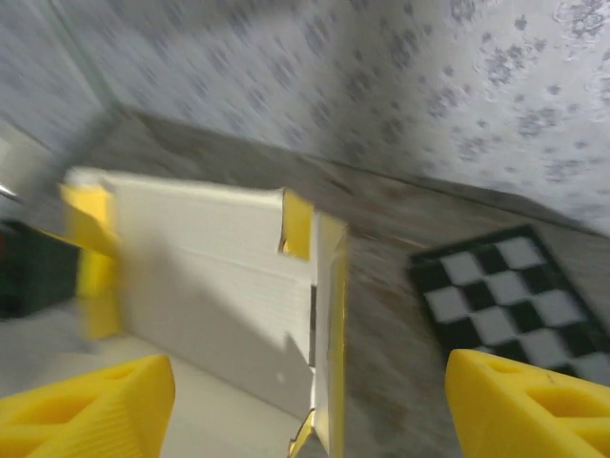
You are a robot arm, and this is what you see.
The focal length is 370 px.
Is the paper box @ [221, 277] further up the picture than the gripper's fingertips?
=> Yes.
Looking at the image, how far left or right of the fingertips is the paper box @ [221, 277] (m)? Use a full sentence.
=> Lining my fingers up with the paper box @ [221, 277] takes a sideways move of 0.055 metres left.
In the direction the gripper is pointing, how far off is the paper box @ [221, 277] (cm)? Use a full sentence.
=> Counting only the direction the gripper points, the paper box @ [221, 277] is ahead of the jaw tips by 13.3 centimetres.
